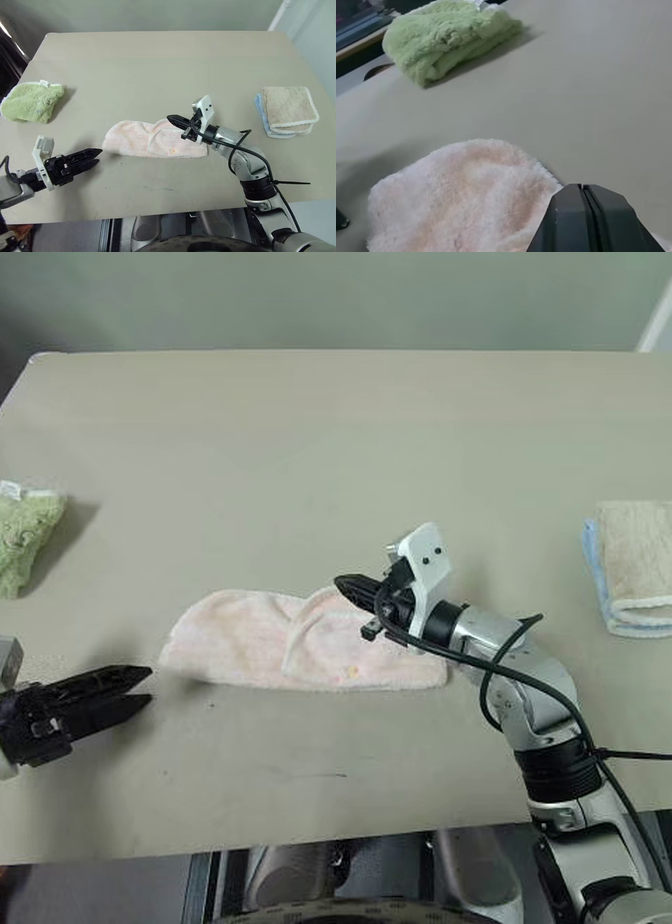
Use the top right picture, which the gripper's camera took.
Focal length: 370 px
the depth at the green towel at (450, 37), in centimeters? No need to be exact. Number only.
41
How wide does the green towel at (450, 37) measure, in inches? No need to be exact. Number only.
5
